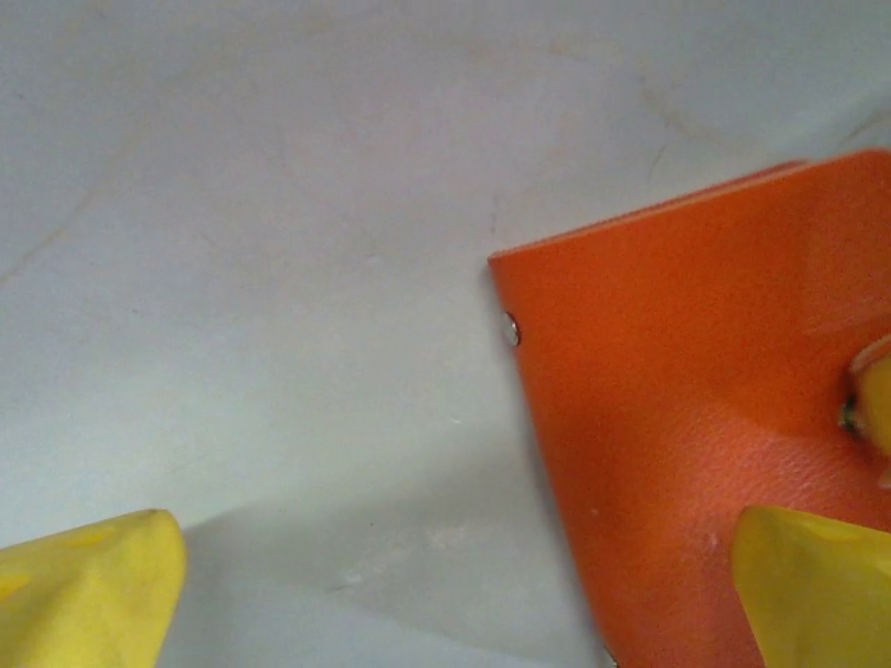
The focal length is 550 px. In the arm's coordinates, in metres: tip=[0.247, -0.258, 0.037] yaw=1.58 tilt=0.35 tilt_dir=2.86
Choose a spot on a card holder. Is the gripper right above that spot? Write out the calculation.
Card holder: pixel (682, 418)
Spot straight below the gripper: (444, 490)
Offset right in the image ≈ 0.045 m
Offset up in the image ≈ 0.017 m
Image right, in the arm's axes = (cos(yaw), sin(yaw)) = (cos(1.58), sin(1.58)) = (-0.009, 1.000)
Image up, in the arm's axes = (-sin(yaw), cos(yaw)) = (-1.000, -0.009)
Move = offset right · image right + offset up · image up = 0.045 · (-0.009, 1.000) + 0.017 · (-1.000, -0.009) = (-0.017, 0.045) m
Target = tip + move = (0.247, -0.258) + (-0.017, 0.045) = (0.230, -0.213) m
Distance to move = √((-0.017)² + 0.045²) = 0.048 m
Lined up (within 0.02 m)? 0.048 ≥ 0.02, so no
